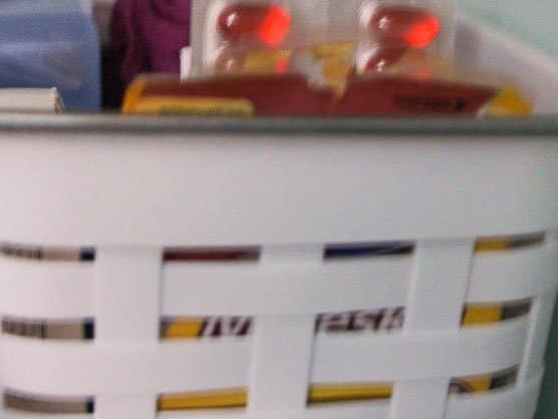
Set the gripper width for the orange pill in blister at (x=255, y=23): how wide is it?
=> The true width of the orange pill in blister at (x=255, y=23) is 1.1 cm.
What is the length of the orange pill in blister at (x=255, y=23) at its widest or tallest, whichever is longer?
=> Tip to tip, the orange pill in blister at (x=255, y=23) measures about 2.1 cm.
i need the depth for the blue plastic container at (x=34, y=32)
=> The blue plastic container at (x=34, y=32) appears at a camera distance of 44.1 cm.
